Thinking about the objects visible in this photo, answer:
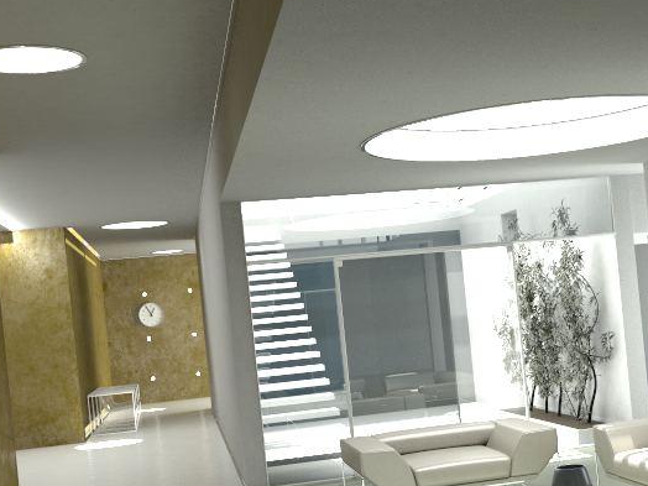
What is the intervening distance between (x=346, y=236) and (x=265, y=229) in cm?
77

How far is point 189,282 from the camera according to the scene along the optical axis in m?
25.3

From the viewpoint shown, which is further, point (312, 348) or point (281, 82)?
point (312, 348)

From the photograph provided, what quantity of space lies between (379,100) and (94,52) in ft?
6.48

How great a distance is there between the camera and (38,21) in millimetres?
6290

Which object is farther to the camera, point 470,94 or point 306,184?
point 306,184

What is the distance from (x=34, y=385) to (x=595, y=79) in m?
12.9

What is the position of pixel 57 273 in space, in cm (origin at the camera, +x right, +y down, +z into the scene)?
(-401, 49, 1719)

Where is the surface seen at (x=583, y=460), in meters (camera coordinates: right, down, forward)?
(2.37, 1.99, 9.79)

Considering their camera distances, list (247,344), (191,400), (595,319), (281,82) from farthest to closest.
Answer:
1. (191,400)
2. (595,319)
3. (247,344)
4. (281,82)

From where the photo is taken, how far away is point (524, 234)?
35.4ft

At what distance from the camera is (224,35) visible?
6842 millimetres

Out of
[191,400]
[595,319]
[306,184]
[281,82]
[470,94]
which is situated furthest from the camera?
[191,400]

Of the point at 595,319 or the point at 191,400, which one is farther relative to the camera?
the point at 191,400

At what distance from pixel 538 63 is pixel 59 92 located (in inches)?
153

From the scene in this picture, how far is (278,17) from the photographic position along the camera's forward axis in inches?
170

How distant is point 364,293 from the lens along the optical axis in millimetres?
10498

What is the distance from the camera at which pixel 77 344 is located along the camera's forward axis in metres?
17.5

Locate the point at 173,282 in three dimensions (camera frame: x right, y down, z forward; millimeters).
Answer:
(-3366, 911, 25292)

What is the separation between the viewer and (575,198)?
10.9 m

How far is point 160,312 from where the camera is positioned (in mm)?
25140

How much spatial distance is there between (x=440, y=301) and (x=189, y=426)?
8468 mm

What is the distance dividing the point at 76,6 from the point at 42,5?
167 millimetres
